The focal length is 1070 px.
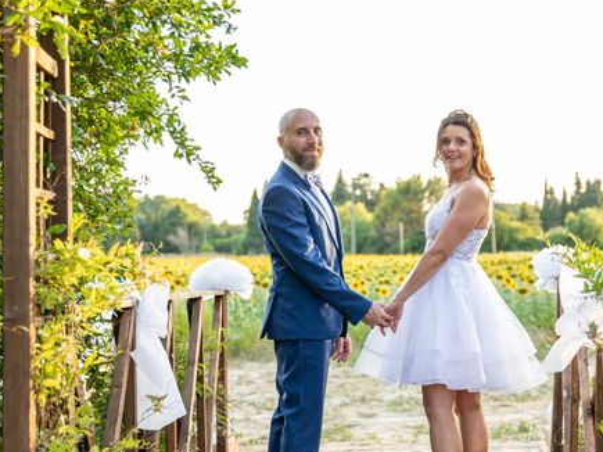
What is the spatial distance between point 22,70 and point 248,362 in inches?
349

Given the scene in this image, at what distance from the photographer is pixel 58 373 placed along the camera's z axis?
9.10ft

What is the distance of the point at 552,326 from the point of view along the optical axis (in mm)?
10766

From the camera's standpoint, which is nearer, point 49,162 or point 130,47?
point 49,162

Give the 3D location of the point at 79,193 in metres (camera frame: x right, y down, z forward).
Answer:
(-0.85, -0.12, 4.15)

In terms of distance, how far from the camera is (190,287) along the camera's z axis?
5187 millimetres

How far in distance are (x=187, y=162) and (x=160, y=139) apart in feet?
0.52

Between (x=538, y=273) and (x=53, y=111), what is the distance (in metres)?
2.80

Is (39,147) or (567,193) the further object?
(567,193)

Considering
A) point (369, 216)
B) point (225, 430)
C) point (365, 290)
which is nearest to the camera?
point (225, 430)

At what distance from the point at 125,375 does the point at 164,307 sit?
0.33 meters

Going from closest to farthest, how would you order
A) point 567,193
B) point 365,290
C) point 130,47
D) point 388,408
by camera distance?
point 130,47
point 388,408
point 365,290
point 567,193

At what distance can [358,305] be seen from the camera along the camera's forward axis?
13.2ft

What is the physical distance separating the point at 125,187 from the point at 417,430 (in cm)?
445

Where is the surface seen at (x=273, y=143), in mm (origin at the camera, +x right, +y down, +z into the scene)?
(-111, -331, 4303)

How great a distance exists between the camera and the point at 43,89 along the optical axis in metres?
2.98

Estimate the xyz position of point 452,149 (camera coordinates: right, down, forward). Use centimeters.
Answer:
(59, -30, 416)

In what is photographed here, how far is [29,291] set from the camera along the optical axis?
2655 mm

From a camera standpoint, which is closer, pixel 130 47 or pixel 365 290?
pixel 130 47

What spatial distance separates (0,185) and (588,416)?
2.53 m

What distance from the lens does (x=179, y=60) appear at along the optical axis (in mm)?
4375

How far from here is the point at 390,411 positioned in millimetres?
9269

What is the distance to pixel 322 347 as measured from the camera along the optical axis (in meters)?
4.07
